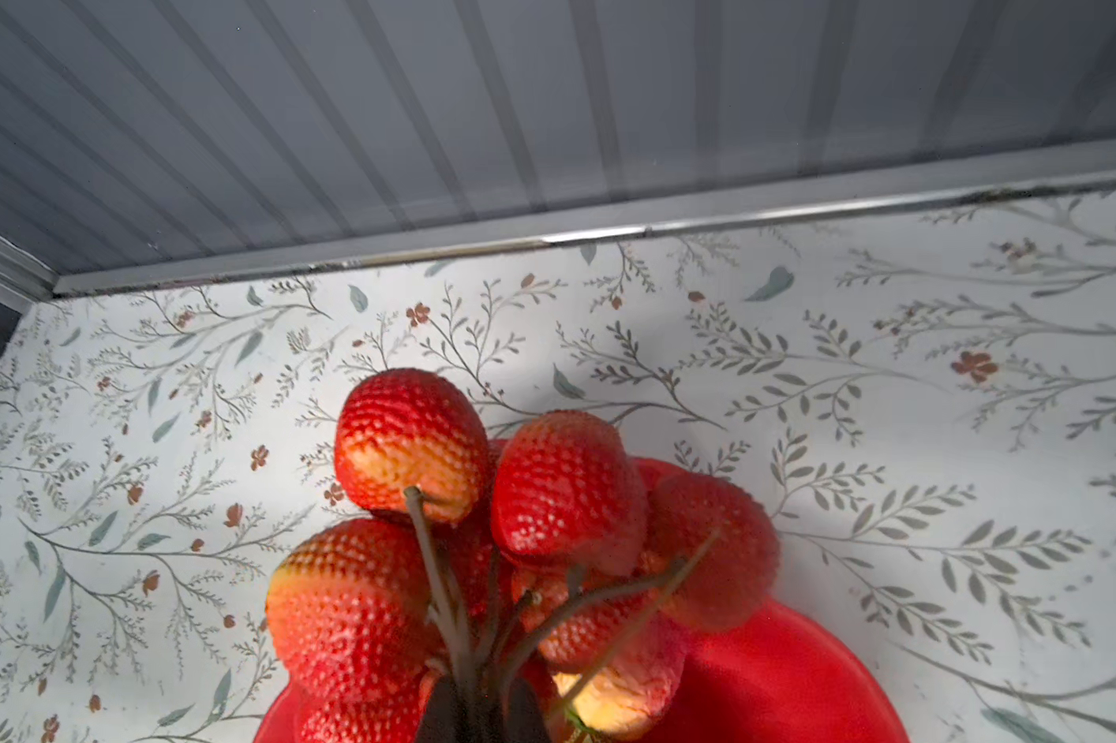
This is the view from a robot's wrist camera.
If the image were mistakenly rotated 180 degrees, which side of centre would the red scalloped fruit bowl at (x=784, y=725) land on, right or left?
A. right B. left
B.
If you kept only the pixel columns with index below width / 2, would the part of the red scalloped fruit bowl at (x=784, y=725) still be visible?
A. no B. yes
A.
